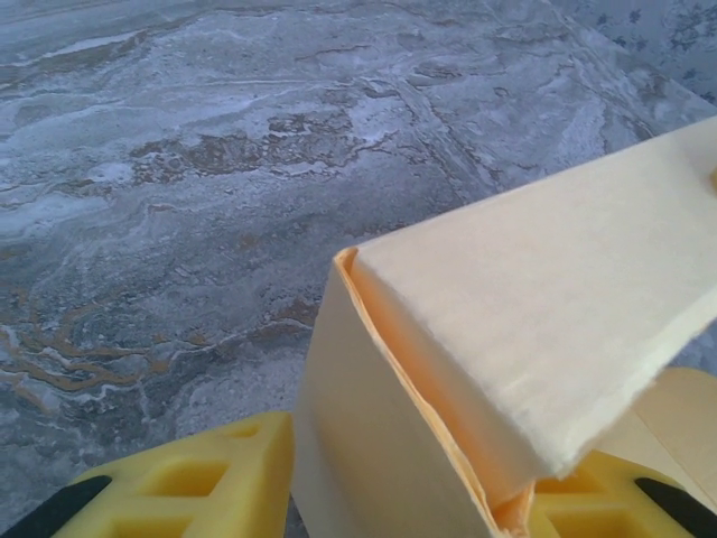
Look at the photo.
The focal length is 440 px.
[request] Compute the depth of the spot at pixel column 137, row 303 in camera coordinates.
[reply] 15.9 centimeters
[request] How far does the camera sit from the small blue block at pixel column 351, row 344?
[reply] This photo doesn't show any small blue block.
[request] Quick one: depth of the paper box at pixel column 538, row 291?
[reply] 6.8 centimeters
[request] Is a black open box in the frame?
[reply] no
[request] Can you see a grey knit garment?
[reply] no
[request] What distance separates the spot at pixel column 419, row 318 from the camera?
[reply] 6.1 centimeters
